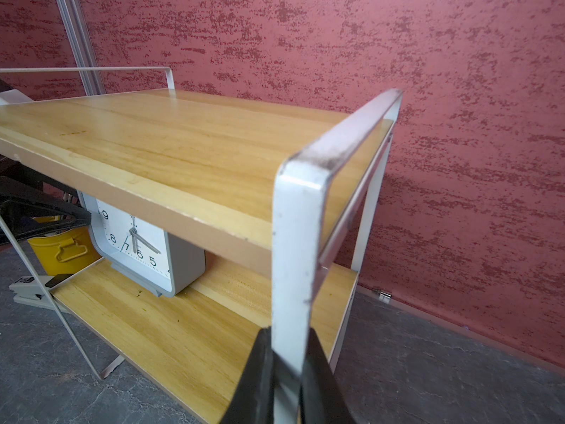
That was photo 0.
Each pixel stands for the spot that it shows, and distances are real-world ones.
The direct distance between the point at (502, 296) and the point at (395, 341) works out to 19.3 centimetres.
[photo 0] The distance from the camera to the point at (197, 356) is 21.6 centimetres.
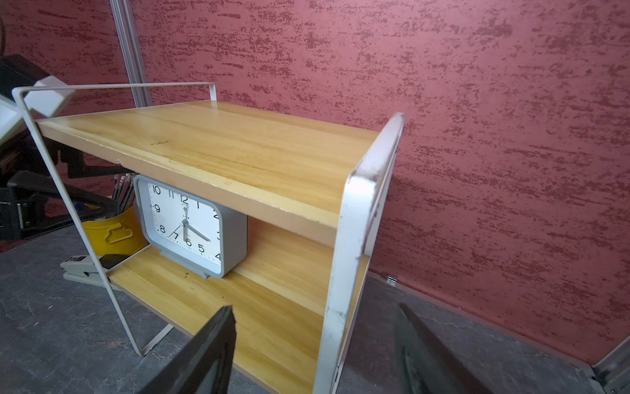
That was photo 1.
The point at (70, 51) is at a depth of 53.2 centimetres.
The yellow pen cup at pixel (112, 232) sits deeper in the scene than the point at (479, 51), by 11.9 centimetres.
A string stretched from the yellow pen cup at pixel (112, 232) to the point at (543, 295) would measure 83.5 centimetres.
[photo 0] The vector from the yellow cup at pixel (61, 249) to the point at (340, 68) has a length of 54.6 centimetres.
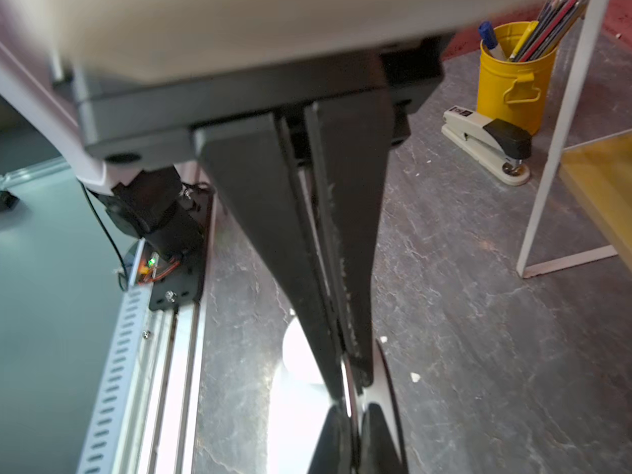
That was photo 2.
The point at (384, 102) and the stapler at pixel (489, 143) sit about 41.9 centimetres from each other.
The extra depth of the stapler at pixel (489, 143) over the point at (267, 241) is 34.2 centimetres.
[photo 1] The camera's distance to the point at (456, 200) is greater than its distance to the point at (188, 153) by 25.4 centimetres.
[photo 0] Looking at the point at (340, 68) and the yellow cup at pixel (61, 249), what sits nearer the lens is the point at (340, 68).
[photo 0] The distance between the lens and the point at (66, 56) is 58.7 centimetres.
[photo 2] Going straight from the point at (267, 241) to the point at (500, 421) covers 31.0 centimetres.
